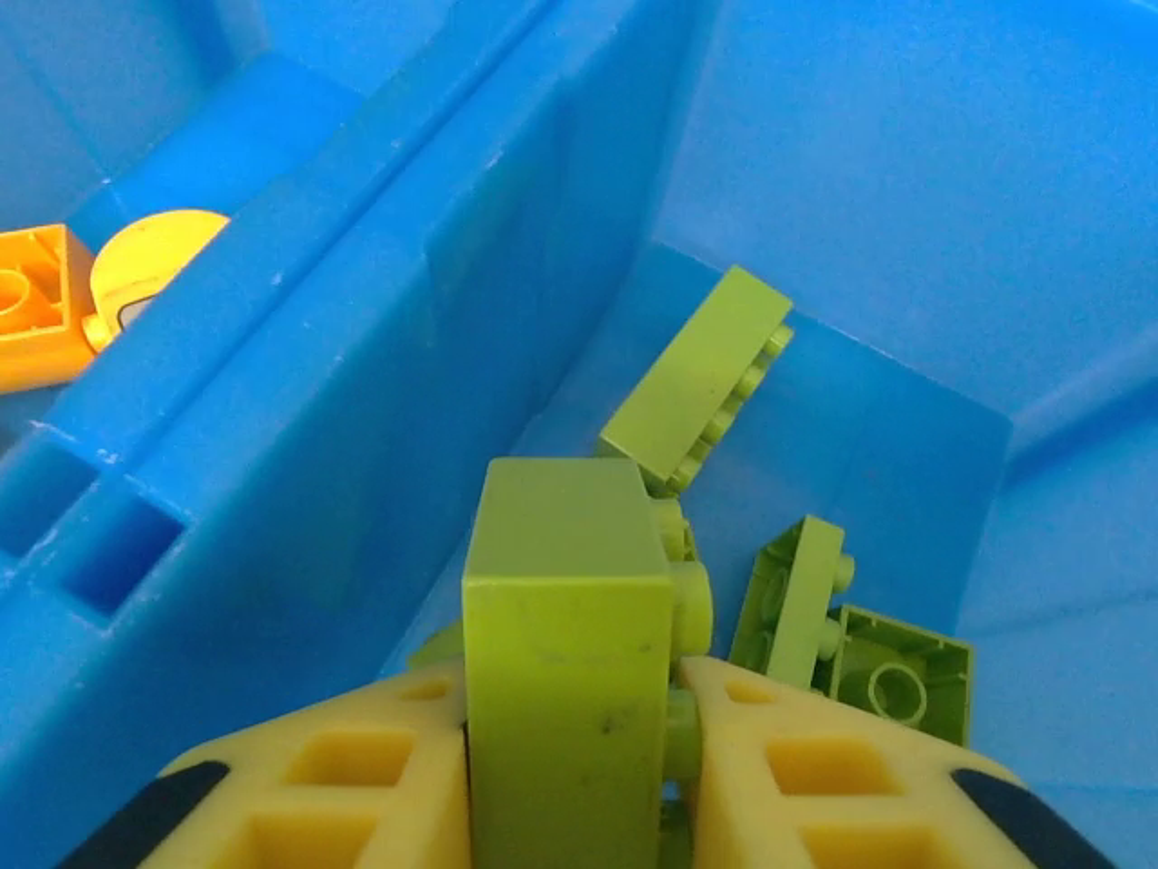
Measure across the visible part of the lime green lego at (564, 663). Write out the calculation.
Physical size ≈ 1.9 cm
Edges: (465, 663), (670, 663)
Size in pixels = 670 − 465 = 205 px
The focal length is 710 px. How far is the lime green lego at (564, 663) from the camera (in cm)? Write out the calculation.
Distance = focal length × physical size / size in pixels = 710 × 1.9 / 205 = 6.6 cm
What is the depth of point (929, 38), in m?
0.144
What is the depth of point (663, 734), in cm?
7.1
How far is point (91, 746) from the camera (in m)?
0.069
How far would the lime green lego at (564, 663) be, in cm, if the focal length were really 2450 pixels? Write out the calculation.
Distance = focal length × physical size / size in pixels = 2450 × 1.9 / 205 = 22.7 cm
